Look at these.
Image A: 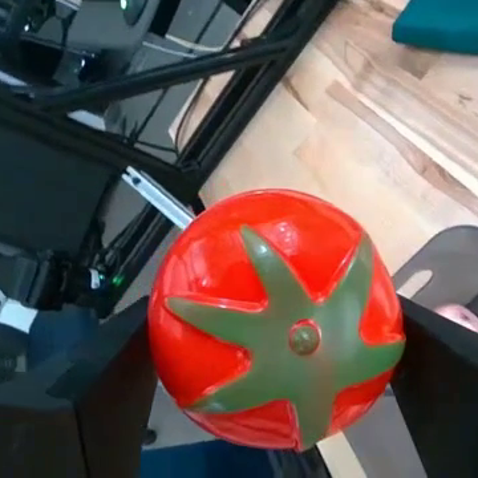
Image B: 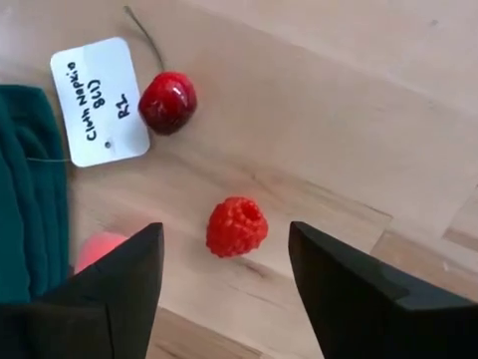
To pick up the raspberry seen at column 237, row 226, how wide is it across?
0.025 m
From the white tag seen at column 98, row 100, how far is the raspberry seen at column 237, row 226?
0.080 m
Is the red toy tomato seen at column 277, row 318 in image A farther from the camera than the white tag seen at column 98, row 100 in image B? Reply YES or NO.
NO
